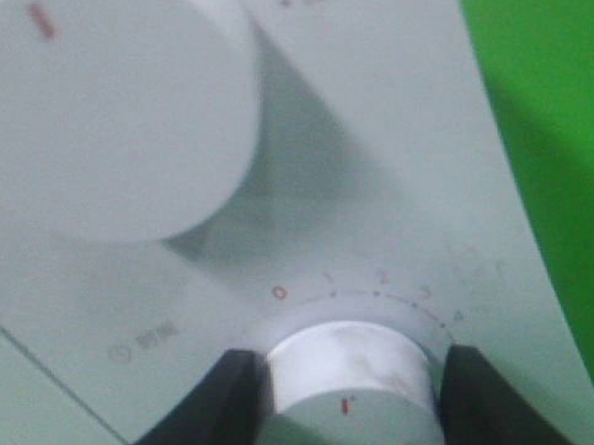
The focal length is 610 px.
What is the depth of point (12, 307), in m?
0.11
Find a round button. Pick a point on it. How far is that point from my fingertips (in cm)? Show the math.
Where the fingertips would meet: at (345, 396), depth ≈ 12.0 cm
Round button: at (351, 437), depth ≈ 11.0 cm
Ahead = object depth - fingertip depth = 11.0 - 12.0 = -1.0 cm
Right of the fingertips ≈ 0.1 cm
Down from the fingertips ≈ 0.4 cm
Total distance = √(ahead² + right² + down²) = √((-1.0)² + 0.1² + 0.4²) = 1.1 cm
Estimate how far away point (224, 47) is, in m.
0.07
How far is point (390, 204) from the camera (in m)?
0.11
